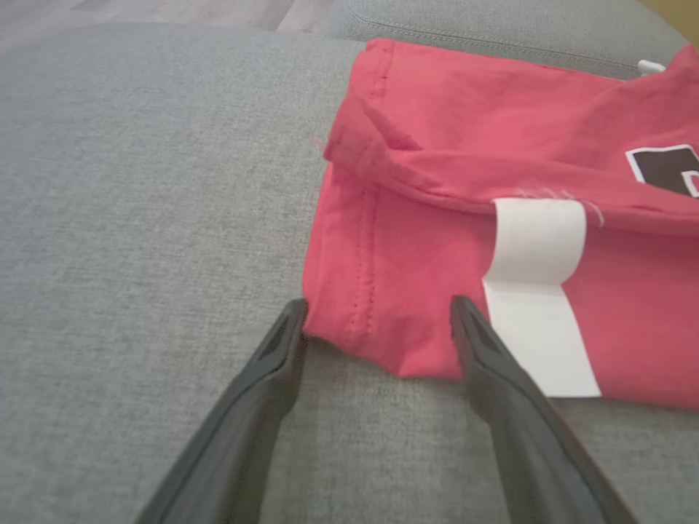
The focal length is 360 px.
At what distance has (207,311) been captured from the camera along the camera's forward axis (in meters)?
0.110

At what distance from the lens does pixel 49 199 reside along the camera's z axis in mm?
142

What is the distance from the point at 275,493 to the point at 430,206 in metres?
0.094

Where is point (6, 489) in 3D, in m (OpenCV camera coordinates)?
(-0.081, 0.053, 0.082)

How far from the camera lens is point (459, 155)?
0.116 meters

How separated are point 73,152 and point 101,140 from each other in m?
0.012

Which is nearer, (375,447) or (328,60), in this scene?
(375,447)

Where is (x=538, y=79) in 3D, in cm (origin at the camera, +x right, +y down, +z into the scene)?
(11.2, -10.9, 20.5)

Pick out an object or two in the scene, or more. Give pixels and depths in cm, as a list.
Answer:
- white label (539, 291): 10.5 cm

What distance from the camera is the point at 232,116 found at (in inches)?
7.13

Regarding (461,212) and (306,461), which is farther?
(461,212)

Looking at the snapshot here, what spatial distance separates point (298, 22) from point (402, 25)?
111.4 centimetres

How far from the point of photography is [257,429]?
6.8 cm

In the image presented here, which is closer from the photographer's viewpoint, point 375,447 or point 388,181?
point 375,447

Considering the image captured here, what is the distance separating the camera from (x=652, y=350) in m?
0.094

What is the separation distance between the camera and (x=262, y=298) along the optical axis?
11.3 centimetres

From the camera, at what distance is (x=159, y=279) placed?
11.7 centimetres

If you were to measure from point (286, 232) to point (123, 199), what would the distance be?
65 mm
